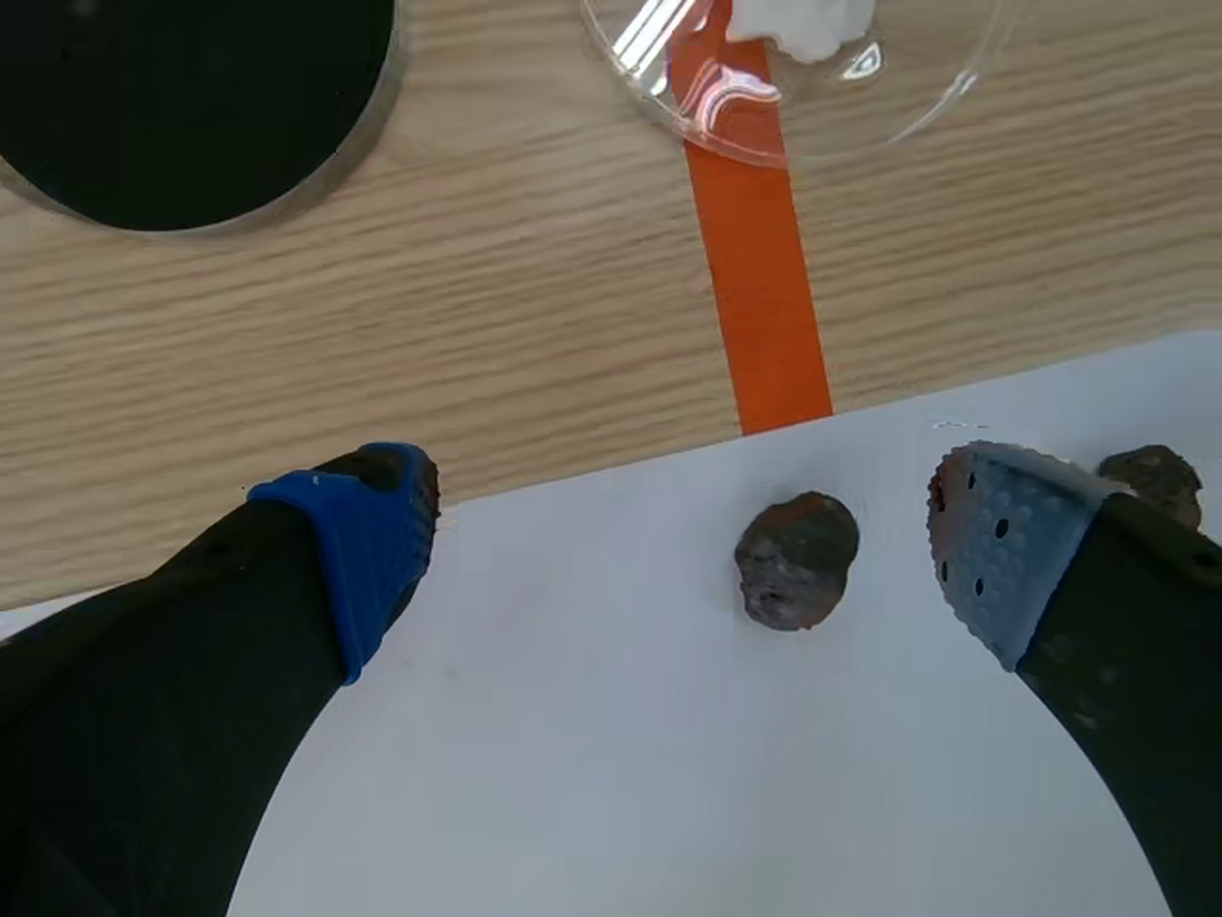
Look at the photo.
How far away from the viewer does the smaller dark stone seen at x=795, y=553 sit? Its depth is about 15.1 centimetres.
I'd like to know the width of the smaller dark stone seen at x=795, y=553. My estimate is 2.3 centimetres.
